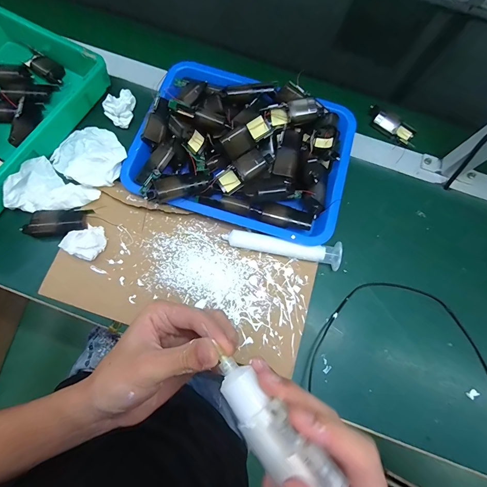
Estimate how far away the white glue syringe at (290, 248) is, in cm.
43.6
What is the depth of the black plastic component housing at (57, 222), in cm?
44.5
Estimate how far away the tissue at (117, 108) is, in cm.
50.7
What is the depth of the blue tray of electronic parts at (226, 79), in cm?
46.1
